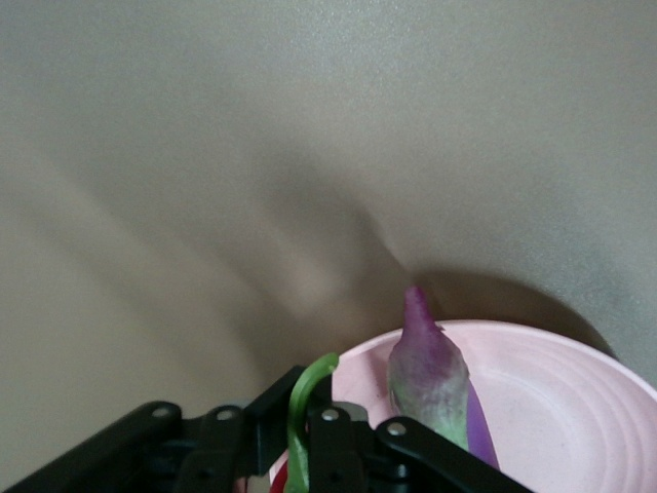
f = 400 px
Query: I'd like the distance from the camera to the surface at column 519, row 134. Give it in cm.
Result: 16.4 centimetres
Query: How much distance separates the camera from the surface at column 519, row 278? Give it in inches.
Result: 7.2 inches
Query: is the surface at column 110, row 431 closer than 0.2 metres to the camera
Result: yep
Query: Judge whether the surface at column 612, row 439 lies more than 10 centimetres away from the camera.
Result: yep
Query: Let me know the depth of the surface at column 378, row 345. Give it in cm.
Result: 17.8 centimetres
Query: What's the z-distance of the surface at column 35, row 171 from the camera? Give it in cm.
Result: 20.7 centimetres
